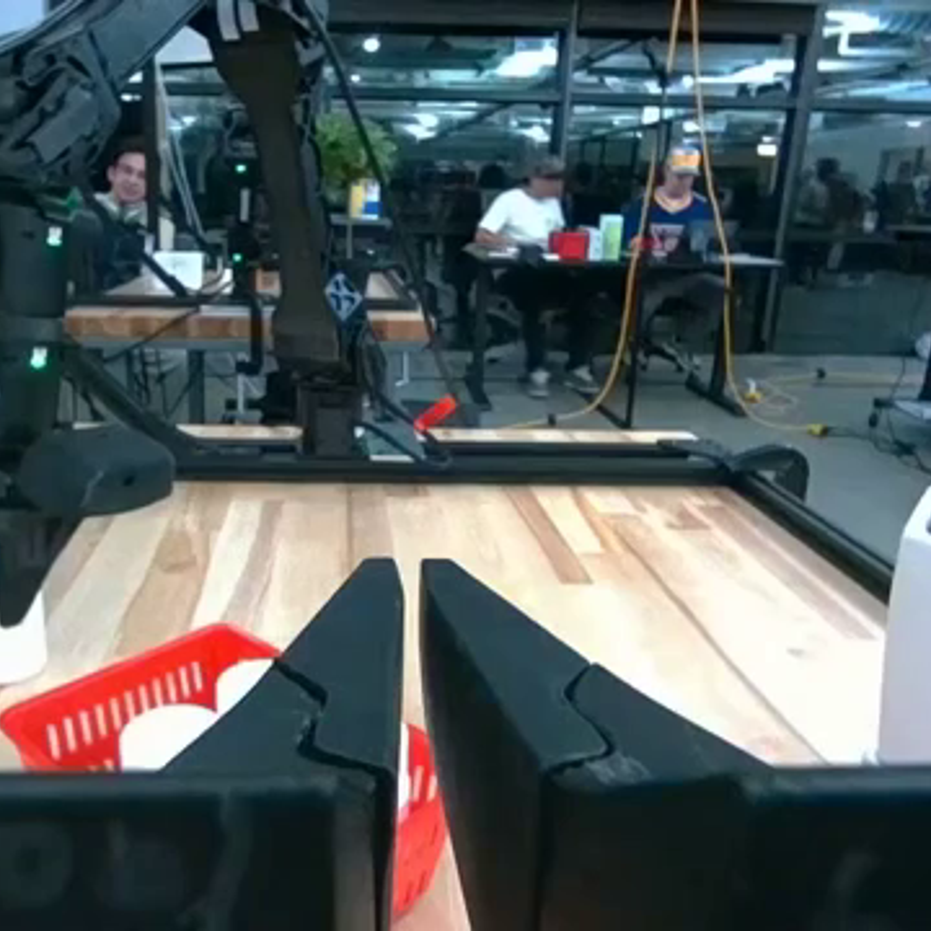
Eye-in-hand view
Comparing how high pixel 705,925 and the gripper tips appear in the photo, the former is lower.
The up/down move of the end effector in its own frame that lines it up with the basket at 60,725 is 16.1 cm down.
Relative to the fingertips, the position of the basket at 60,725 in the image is lower.
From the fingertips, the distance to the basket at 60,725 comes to 27.4 cm.
